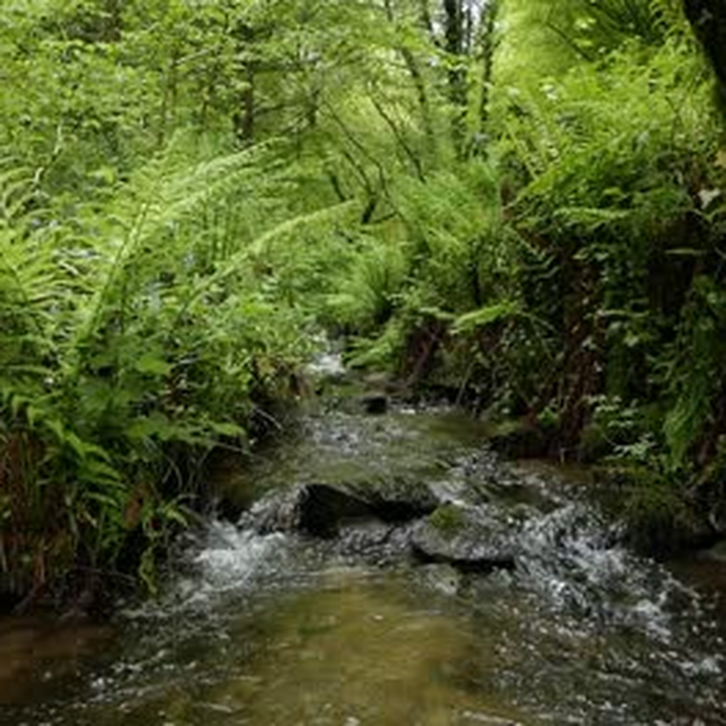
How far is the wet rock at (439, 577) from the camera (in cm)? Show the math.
Edges: (418, 568), (461, 587)
True size ≈ 23.0 cm
Apparent size = sqrt((461 - 418)^2 + (587 - 568)^2) = 47 px
Focal length ≈ 870 px
Distance = focal length * true size / apparent size = 870 * 23.0 / 47 = 425.7 cm
